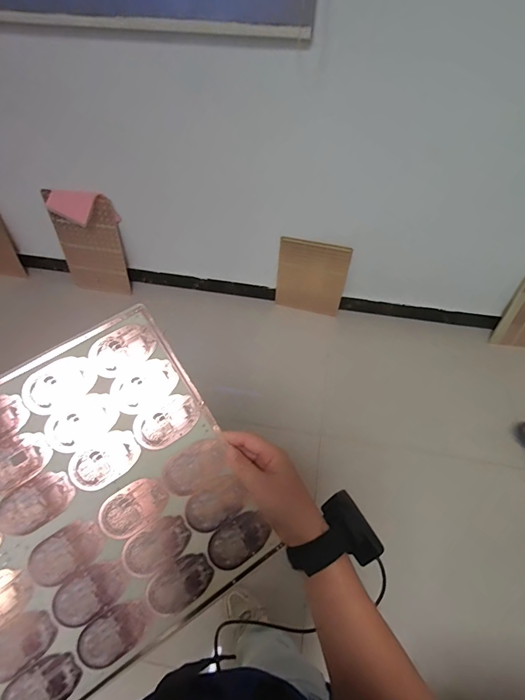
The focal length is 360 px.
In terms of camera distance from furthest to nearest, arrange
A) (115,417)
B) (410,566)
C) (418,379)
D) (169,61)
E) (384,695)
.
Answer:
(418,379)
(410,566)
(169,61)
(115,417)
(384,695)

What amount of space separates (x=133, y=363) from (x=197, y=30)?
3.791ft

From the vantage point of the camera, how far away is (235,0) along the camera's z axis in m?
1.04

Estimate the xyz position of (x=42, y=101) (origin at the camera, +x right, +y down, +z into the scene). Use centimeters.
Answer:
(-75.8, -85.6, 125.4)

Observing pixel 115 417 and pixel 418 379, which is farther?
pixel 418 379

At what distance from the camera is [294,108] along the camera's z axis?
119.9cm

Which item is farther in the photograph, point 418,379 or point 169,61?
point 418,379

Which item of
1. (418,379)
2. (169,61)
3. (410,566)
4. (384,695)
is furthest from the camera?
(418,379)

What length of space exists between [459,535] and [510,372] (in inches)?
28.28

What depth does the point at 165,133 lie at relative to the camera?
1.34m

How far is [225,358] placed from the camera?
78.80 inches

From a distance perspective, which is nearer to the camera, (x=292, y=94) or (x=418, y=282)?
(x=292, y=94)

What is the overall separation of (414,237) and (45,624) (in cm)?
169.0

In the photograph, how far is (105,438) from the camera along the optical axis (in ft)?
1.23

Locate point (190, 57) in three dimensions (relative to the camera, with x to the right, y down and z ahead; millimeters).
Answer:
(-226, -917, 1144)

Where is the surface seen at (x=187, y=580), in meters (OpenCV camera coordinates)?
(-0.077, 0.234, 0.371)

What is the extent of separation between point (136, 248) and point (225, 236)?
0.42 meters

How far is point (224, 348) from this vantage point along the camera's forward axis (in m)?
1.99

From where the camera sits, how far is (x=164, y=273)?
180.8cm

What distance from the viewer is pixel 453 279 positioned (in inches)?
64.85

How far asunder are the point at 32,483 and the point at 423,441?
1.75 meters

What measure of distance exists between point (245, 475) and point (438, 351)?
1.67m

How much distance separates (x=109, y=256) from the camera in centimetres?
170.1
